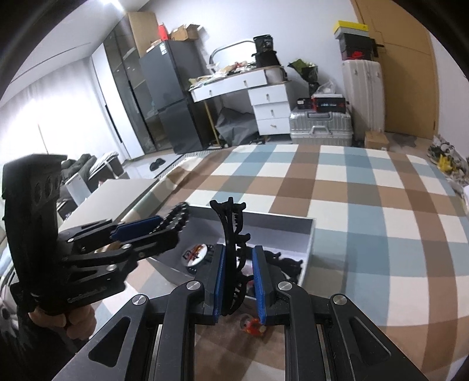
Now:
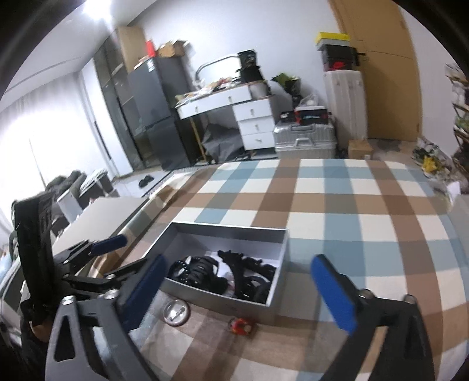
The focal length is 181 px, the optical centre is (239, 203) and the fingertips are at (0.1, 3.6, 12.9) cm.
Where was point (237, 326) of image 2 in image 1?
[251, 326]
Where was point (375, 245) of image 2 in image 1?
[399, 242]
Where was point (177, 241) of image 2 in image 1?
[188, 226]
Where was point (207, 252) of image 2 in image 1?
[220, 240]
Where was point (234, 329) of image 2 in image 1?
[248, 329]
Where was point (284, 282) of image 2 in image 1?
[307, 278]
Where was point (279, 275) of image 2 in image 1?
[306, 269]
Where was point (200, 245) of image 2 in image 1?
[213, 231]
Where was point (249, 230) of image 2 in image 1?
[270, 217]
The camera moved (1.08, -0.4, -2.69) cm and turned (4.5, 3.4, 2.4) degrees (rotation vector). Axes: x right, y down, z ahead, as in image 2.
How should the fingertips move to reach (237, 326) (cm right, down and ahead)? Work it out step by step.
In image 1: (251, 326)
Lens distortion: significant, but it mostly cancels in the depth
Corrected for the turn = (251, 326) rotated by (-4.5, -3.4, -2.4) degrees = (246, 347)
Parallax in y = 347 − 326 = 21 px
Pixels from centre = 347 − 203 = 144 px
Depth = (focal length × move down − pixels from centre × move ahead) / parallax = (181 × (-0.4) − 144 × (-2.69)) / 21 = (-72.4 − (-387.36)) / 21 = 314.96 / 21 = 15.0 cm
Right of the camera ≈ -0.2 cm
Down from the camera ≈ 12.2 cm
Offset = (right, down, depth) − fingertips = (-0.2, 12.2, 15.0) − (0.1, 3.6, 12.9) = (-0.3, 8.6, 2.1) cm
Would the fingertips close on that exact spot? no
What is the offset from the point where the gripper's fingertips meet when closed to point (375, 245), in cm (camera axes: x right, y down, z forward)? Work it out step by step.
In image 1: (399, 242)
Lens distortion: too large to triangulate
Depth ≈ 20.6 cm
Right of the camera ≈ 20.0 cm
Down from the camera ≈ 6.1 cm
Offset = (right, down, depth) − fingertips = (20.0, 6.1, 20.6) − (0.1, 3.6, 12.9) = (19.9, 2.5, 7.7) cm
Would the fingertips close on that exact spot? no
